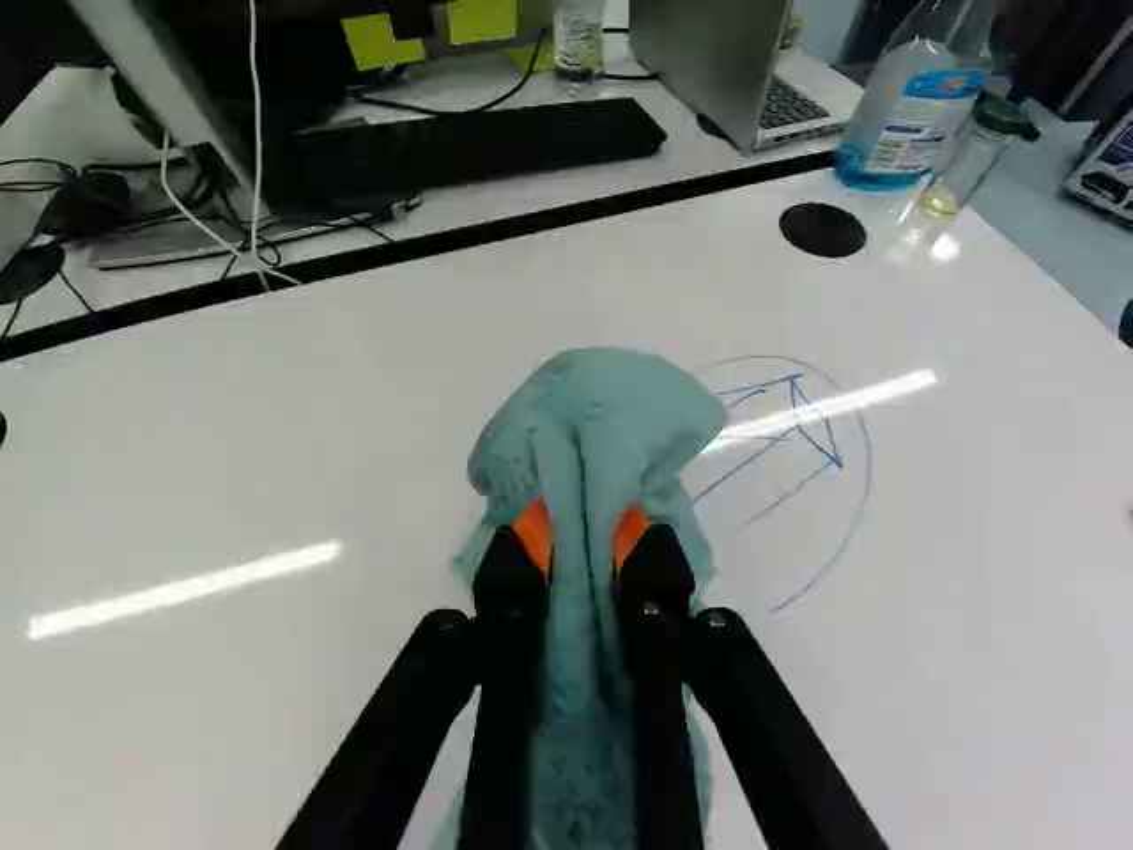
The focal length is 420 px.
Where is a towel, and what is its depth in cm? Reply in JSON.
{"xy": [599, 432], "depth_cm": 14.0}
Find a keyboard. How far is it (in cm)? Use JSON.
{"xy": [347, 169], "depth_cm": 43.9}
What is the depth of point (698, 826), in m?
0.08
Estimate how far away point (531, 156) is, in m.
0.47
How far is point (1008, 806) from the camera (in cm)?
22.5
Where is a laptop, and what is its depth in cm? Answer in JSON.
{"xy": [714, 52], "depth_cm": 48.2}
